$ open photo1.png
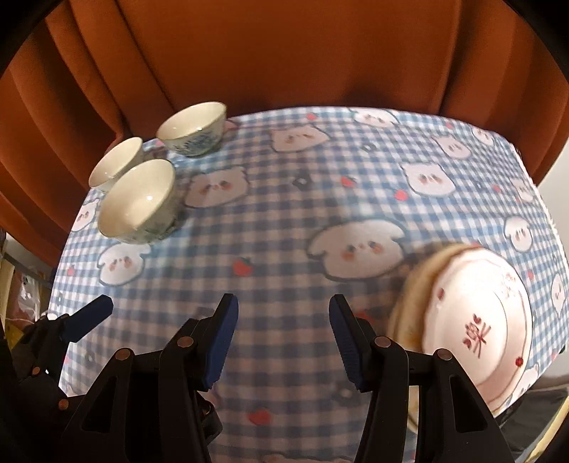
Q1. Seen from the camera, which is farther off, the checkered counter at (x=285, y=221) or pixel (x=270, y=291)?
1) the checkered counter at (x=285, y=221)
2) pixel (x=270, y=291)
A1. 1) the checkered counter at (x=285, y=221)

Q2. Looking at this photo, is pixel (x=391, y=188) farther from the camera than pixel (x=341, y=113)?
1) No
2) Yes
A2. 1) No

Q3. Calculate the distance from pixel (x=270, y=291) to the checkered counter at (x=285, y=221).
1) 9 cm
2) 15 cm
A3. 1) 9 cm

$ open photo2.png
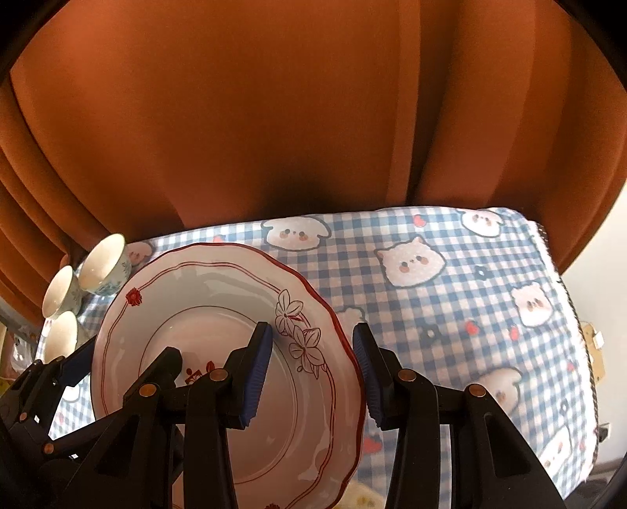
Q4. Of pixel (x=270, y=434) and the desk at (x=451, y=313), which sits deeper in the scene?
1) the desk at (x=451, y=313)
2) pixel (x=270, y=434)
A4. 1) the desk at (x=451, y=313)

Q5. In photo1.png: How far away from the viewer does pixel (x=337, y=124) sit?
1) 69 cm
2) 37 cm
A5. 2) 37 cm

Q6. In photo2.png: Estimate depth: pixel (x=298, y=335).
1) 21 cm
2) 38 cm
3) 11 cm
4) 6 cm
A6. 3) 11 cm

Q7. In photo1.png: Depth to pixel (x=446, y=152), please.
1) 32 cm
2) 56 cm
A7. 1) 32 cm

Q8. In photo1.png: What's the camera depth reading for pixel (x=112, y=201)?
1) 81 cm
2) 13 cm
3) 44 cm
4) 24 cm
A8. 4) 24 cm

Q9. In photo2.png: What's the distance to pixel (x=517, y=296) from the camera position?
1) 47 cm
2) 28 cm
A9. 2) 28 cm

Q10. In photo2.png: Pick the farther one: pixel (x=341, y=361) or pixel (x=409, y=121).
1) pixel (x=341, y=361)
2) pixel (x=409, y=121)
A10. 2) pixel (x=409, y=121)

